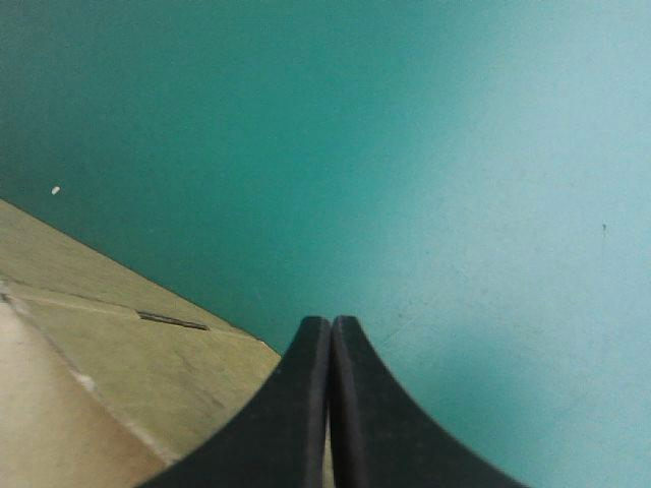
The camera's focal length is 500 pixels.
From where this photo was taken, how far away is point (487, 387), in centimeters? 26.5 centimeters.
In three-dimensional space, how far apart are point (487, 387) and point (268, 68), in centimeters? 24.5 centimeters.
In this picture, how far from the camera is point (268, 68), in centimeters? 35.0 centimeters.
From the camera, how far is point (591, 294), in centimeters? 26.1 centimeters.
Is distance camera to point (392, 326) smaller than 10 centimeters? No.
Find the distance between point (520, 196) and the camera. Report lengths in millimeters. 283 millimeters.
